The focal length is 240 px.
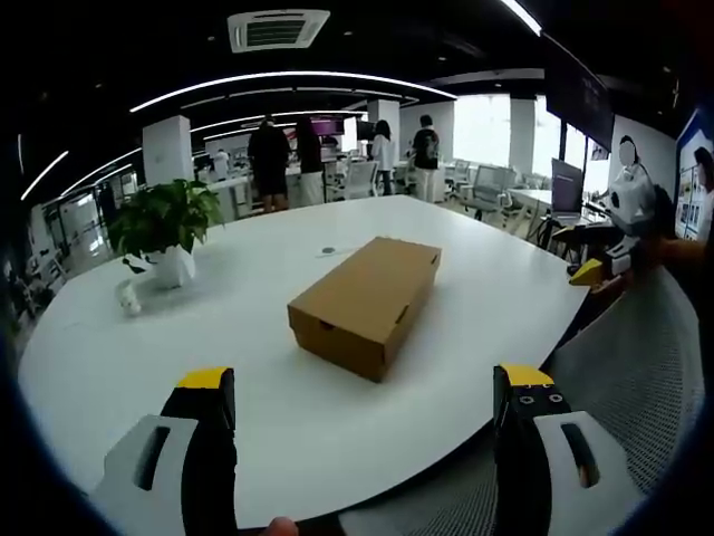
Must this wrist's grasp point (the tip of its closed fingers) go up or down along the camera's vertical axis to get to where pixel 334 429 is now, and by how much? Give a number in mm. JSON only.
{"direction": "down", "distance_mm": 156}

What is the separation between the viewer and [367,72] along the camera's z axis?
3.959m

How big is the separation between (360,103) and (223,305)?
810.1cm

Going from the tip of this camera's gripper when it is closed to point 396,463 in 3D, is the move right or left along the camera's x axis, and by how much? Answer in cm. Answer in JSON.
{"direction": "right", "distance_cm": 3.9}

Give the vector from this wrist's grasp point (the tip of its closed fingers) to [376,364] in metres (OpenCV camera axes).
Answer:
(0.017, 0.077, 0.164)

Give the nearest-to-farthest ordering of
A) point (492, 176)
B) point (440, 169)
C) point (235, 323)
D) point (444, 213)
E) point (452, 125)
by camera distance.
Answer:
point (235, 323) < point (444, 213) < point (492, 176) < point (440, 169) < point (452, 125)

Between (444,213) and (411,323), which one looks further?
(444,213)

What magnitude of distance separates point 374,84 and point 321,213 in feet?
19.478

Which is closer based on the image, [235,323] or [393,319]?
[393,319]

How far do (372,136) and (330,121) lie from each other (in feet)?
2.815

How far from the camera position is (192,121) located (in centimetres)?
417.2

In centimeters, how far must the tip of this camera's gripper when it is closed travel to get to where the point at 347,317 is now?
18.2

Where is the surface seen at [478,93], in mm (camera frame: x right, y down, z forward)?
(2763, -4228, 4119)

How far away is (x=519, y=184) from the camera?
3668 millimetres

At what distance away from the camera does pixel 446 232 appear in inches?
32.52

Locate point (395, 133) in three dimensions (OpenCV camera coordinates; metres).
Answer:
(0.964, -4.215, 6.621)

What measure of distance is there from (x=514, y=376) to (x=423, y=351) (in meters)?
0.287

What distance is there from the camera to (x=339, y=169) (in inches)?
197.49

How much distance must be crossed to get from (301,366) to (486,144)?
235.80 inches

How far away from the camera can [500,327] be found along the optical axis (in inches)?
15.34

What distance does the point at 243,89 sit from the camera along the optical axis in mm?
3550

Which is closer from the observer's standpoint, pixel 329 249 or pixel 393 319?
pixel 393 319

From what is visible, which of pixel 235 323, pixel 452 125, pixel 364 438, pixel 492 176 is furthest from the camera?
pixel 452 125

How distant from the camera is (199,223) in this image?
524 mm

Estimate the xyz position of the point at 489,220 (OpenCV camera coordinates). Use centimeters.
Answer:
(193.5, -71.1, 327.4)

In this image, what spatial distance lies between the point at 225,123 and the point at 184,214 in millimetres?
6848

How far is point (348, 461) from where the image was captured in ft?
0.672
